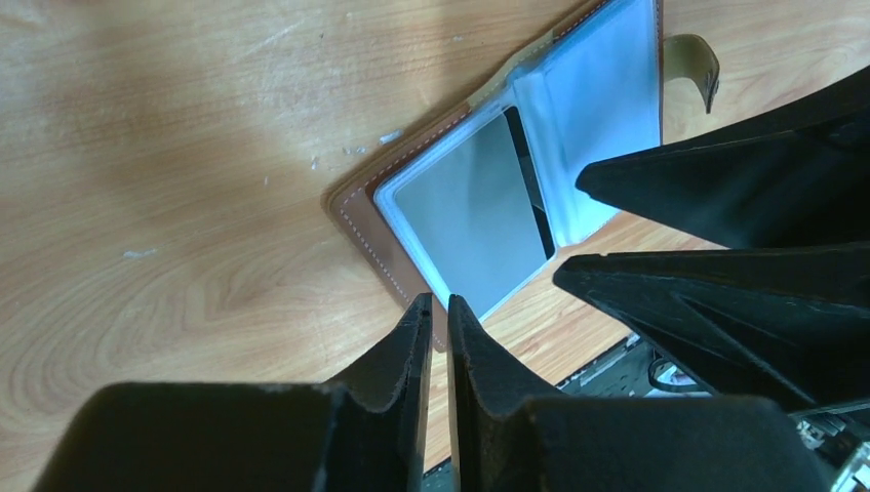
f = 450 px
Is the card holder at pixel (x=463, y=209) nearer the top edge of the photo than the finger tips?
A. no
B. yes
B
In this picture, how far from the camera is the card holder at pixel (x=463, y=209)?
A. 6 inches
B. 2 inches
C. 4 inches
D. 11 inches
A
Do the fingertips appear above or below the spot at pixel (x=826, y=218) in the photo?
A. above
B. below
B
